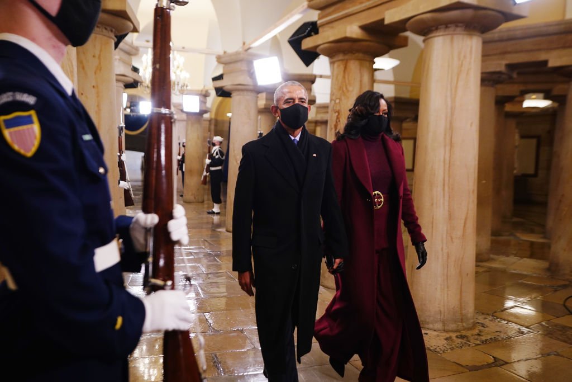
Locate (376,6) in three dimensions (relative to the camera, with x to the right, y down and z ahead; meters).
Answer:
(0.95, -1.93, 4.69)

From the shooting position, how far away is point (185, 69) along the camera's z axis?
16875mm

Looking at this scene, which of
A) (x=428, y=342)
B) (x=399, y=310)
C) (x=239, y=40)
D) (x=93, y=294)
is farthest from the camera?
(x=239, y=40)

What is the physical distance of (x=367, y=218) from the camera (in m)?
3.04

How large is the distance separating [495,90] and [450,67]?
14.6 feet

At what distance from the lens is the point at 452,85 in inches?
159

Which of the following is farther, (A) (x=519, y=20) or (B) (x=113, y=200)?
(A) (x=519, y=20)

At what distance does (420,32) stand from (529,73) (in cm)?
600

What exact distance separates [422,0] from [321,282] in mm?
3362

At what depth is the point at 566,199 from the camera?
20.3ft

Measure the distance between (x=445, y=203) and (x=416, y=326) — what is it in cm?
149

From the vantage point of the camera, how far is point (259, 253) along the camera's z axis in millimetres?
2627

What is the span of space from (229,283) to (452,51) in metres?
3.62

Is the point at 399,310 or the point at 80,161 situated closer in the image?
the point at 80,161

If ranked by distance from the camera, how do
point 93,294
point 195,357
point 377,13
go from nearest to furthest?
point 93,294, point 195,357, point 377,13

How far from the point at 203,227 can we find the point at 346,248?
7176mm

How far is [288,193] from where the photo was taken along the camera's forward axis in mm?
2641

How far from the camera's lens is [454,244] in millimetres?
4109

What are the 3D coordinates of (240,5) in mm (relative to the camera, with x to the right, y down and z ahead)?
(-961, -3904, 9469)

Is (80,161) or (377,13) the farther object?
(377,13)

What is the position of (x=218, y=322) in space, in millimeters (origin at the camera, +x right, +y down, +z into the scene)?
(-640, 1243, 4227)

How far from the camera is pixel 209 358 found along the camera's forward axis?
11.4ft

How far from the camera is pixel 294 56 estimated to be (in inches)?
400
